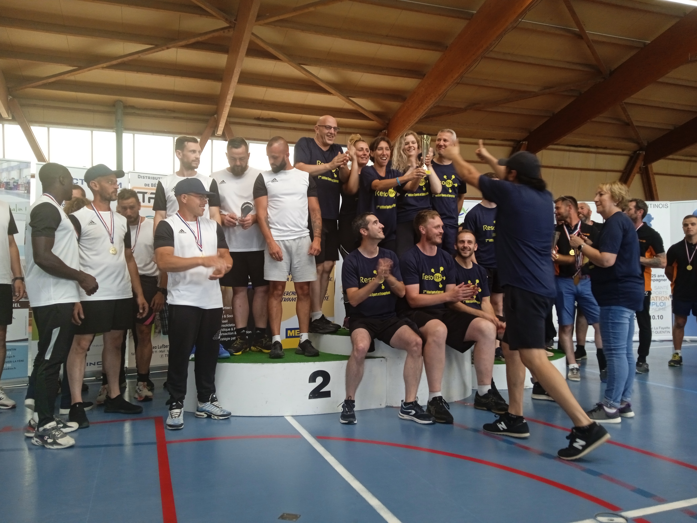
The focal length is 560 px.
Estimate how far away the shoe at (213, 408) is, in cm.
404.8
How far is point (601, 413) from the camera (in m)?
3.949
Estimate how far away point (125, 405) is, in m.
4.178
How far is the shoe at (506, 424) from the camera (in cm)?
368.3
